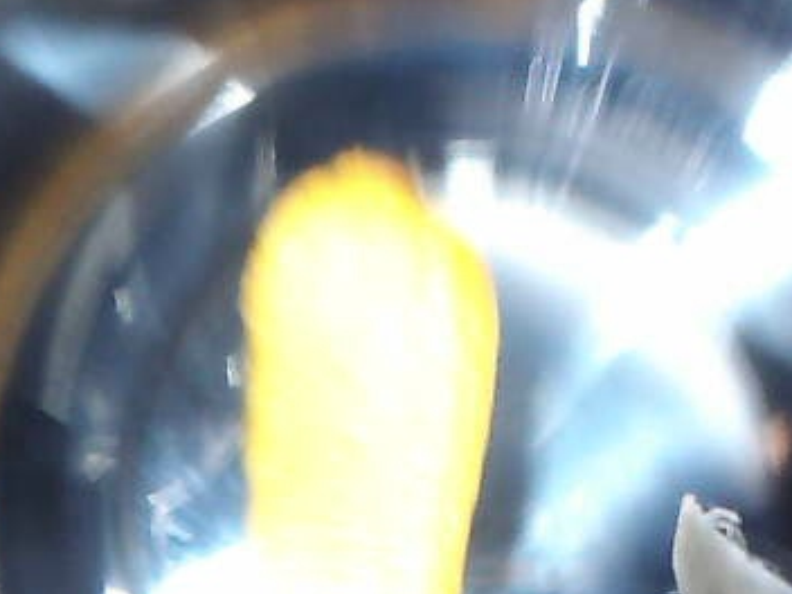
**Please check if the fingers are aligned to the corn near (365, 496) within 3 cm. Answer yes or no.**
yes

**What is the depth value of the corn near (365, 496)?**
Looks like 16.9 cm.

